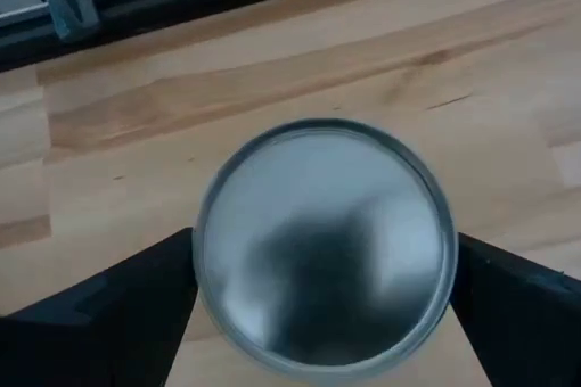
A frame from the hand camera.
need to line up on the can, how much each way 0.2 centimeters to the left and 1.0 centimeters up to line up with the can.
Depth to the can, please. Its depth is about 9.6 centimeters.
